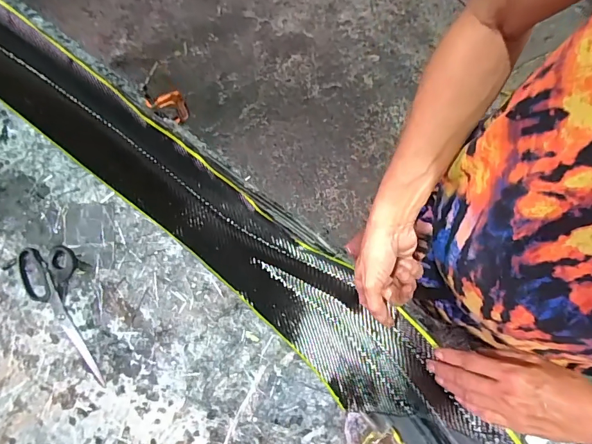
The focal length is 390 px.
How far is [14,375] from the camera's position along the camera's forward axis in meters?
0.58

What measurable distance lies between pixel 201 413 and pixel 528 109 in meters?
0.57

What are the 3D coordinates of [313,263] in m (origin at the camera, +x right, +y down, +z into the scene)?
(0.025, 0.059, 0.554)

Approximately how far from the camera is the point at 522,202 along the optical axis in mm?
302

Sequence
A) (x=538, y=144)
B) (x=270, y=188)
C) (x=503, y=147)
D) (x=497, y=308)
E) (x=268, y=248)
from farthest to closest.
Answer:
(x=270, y=188), (x=268, y=248), (x=497, y=308), (x=503, y=147), (x=538, y=144)

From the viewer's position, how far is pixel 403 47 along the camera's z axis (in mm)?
1604

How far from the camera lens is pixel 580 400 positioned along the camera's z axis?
37.0cm

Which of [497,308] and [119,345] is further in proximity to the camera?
[119,345]

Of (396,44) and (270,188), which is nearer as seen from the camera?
(270,188)

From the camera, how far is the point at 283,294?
531mm

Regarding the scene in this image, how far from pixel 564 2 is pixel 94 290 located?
665mm

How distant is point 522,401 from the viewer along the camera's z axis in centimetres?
38.6

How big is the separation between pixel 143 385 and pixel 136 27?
5.044ft

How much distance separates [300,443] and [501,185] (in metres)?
0.47

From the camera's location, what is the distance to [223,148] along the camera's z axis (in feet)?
4.86

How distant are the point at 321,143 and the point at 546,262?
4.090 feet

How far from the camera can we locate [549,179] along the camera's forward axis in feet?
0.89

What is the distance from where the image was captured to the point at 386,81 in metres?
1.57

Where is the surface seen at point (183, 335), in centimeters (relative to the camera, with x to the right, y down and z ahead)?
(-17.4, 17.6, 60.6)

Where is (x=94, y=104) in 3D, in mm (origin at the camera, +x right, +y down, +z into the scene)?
(-323, -189, 627)

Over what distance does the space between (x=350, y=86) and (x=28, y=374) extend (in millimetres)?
1395

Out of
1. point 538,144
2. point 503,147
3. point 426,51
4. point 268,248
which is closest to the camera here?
point 538,144

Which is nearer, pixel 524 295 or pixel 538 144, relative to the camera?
pixel 538 144
